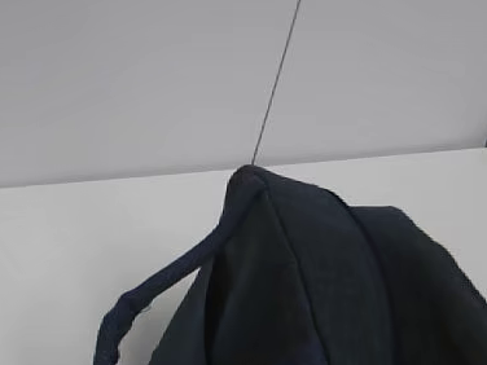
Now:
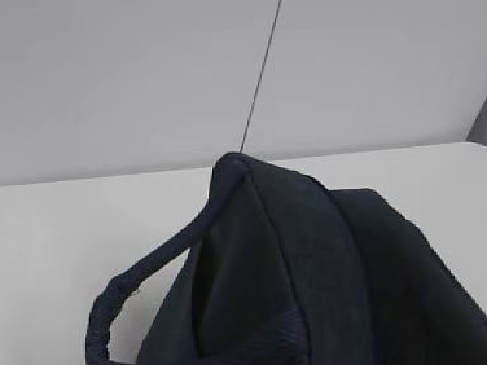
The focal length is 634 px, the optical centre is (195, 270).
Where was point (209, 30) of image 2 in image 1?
[226, 30]
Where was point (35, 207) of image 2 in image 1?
[44, 209]
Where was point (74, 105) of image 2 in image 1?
[86, 105]
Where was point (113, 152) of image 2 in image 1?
[125, 153]
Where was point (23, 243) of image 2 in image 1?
[32, 247]
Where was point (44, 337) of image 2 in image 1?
[51, 344]
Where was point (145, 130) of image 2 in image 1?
[158, 131]
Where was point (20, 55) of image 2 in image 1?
[32, 53]
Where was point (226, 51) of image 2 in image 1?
[242, 52]
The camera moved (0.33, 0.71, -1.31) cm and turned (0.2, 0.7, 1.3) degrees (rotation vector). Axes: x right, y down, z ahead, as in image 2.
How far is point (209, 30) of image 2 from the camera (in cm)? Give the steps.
Match in image 1: (226, 30)
Lens distortion: small
Corrected for the turn = (226, 30) rotated by (-0.2, -0.7, -1.3) degrees = (213, 32)
Disparity in x = 213 - 209 = 4 px, too small to triangulate
Depth by eye: about 54.6 cm
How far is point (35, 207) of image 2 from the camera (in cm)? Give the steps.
Match in image 1: (44, 209)
Lens distortion: small
Corrected for the turn = (44, 209) rotated by (-0.2, -0.7, -1.3) degrees = (35, 215)
Disparity in y = 215 - 207 = 8 px, too small to triangulate
Depth by eye: about 51.9 cm
